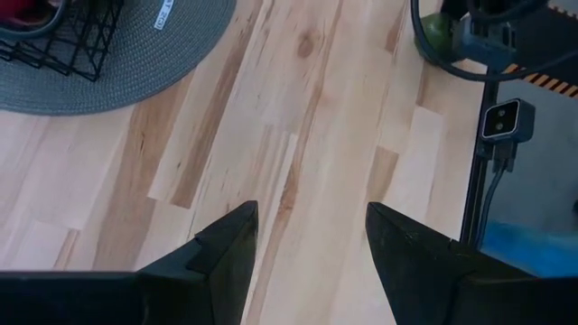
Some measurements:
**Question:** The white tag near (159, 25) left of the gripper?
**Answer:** Yes

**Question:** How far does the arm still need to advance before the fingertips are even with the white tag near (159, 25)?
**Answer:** 252 mm

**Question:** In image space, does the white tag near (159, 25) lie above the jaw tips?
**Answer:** Yes

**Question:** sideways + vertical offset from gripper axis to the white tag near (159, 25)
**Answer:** Left by 154 mm, up by 91 mm

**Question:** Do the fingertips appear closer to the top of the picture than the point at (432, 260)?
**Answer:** Yes

